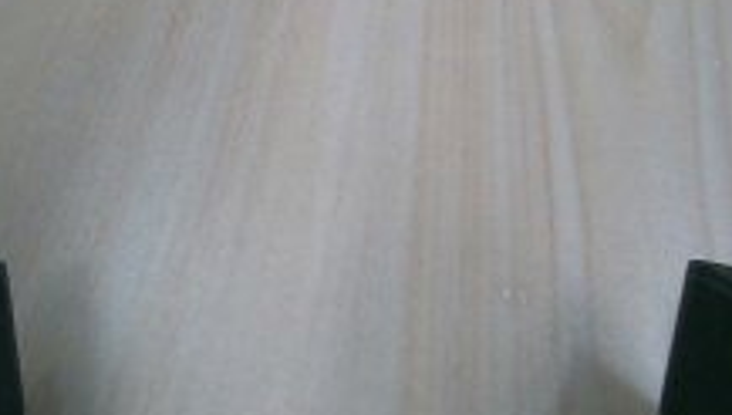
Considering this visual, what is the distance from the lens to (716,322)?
0.081 m

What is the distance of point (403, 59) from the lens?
0.134 meters

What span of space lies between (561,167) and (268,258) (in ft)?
0.168

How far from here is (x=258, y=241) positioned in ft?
0.367

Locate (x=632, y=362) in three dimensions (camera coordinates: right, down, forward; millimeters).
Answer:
(38, 22, 110)

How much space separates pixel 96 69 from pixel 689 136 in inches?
4.04

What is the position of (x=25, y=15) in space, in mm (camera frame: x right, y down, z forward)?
(-63, -35, 129)

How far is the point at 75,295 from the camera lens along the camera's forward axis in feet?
0.339

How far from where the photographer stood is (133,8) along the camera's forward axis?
5.25 inches

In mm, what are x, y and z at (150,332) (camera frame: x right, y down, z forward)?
(-31, 18, 102)

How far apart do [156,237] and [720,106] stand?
0.326ft

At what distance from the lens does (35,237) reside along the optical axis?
0.107m

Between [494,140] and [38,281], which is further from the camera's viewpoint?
[494,140]

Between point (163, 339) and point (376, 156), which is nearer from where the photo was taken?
point (163, 339)

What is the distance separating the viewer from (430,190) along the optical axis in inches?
4.75

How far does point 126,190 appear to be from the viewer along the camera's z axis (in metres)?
0.113

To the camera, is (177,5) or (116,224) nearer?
(116,224)

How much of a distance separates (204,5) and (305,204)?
0.153 feet

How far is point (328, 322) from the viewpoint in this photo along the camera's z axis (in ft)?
0.350

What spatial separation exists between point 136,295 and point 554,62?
8.4 cm
